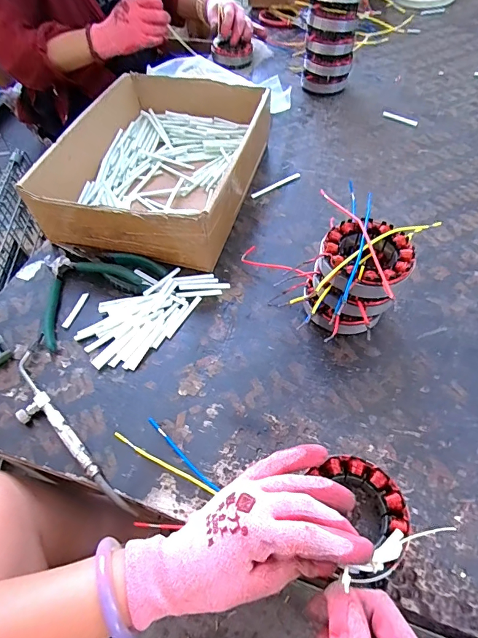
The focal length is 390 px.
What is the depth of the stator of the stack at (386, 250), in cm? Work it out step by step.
Opposite edges: (318, 258), (415, 258)
Real span across the view ≈ 9.3 cm
Span in pixels = 415 - 318 = 97 px
Distance = focal length * real span / span in pixels = 390 * 9.3 / 97 = 37.4 cm
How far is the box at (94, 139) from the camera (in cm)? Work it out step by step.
Opposite edges: (17, 183), (251, 182)
Real span across the view ≈ 33.9 cm
Span in pixels = sqrt((251 - 17)^2 + (183 - 182)^2) = 234 px
Distance = focal length * real span / span in pixels = 390 * 33.9 / 234 = 56.5 cm
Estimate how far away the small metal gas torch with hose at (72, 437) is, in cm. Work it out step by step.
Opposite edges: (34, 344), (135, 516)
Real span across the view ≈ 18.9 cm
Span in pixels = sqrt((135 - 34)^2 + (516 - 344)^2) = 199 px
Distance = focal length * real span / span in pixels = 390 * 18.9 / 199 = 37.0 cm
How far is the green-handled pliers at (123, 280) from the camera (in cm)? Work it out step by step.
Opposite edges: (45, 347), (162, 265)
Real span across the view ≈ 17.3 cm
Span in pixels = sqrt((162 - 45)^2 + (347 - 265)^2) = 143 px
Distance = focal length * real span / span in pixels = 390 * 17.3 / 143 = 47.2 cm
